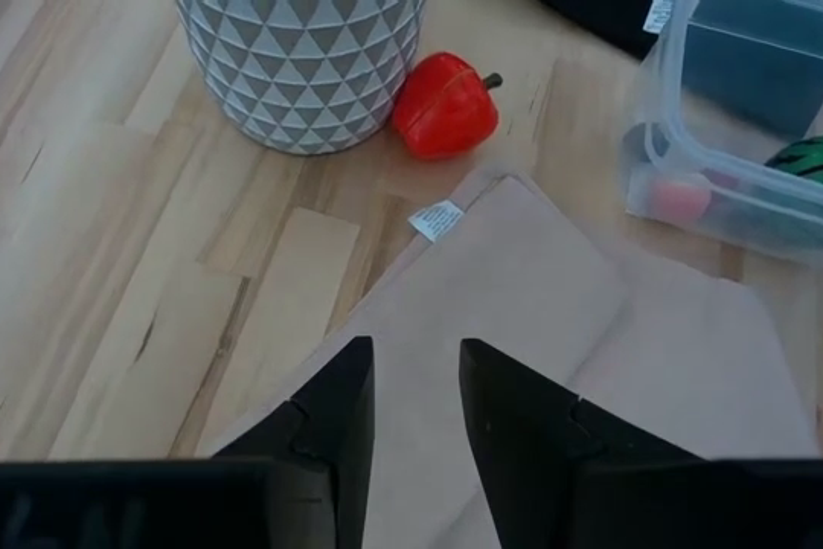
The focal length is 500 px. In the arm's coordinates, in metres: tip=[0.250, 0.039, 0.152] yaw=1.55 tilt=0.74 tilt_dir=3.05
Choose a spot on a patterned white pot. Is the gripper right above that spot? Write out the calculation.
Patterned white pot: pixel (302, 69)
Where the gripper would land: (375, 433)
Error right in the picture ≈ -0.040 m
Error up in the picture ≈ 0.157 m
Picture right, in the arm's axes = (cos(yaw), sin(yaw)) = (cos(1.55), sin(1.55)) = (0.021, 1.000)
Picture up, in the arm's axes = (-sin(yaw), cos(yaw)) = (-1.000, 0.021)
Move = error right * picture right + error up * picture up = -0.040 * (0.021, 1.000) + 0.157 * (-1.000, 0.021) = (-0.158, -0.037) m
Target = tip + move = (0.250, 0.039) + (-0.158, -0.037) = (0.092, 0.002) m
Distance to move = sqrt((-0.158)^2 + (-0.037)^2) = 0.162 m
Lined up (within 0.02 m)? 0.162 >= 0.02, so no
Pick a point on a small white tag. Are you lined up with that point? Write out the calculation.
Small white tag: pixel (438, 218)
Where the gripper would land: (375, 433)
Error right in the picture ≈ 0.036 m
Error up in the picture ≈ 0.119 m
Picture right, in the arm's axes = (cos(yaw), sin(yaw)) = (cos(1.55), sin(1.55)) = (0.021, 1.000)
Picture up, in the arm's axes = (-sin(yaw), cos(yaw)) = (-1.000, 0.021)
Move = error right * picture right + error up * picture up = 0.036 * (0.021, 1.000) + 0.119 * (-1.000, 0.021) = (-0.118, 0.038) m
Target = tip + move = (0.250, 0.039) + (-0.118, 0.038) = (0.132, 0.077) m
Distance to move = sqrt((-0.118)^2 + 0.038^2) = 0.124 m
Lined up (within 0.02 m)? 0.124 >= 0.02, so no
